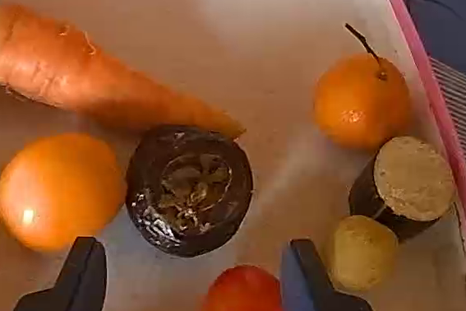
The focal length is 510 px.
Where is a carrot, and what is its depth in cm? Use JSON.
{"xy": [23, 51], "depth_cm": 15.8}
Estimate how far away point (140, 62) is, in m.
0.211
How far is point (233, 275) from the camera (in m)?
0.142
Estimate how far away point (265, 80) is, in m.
0.218
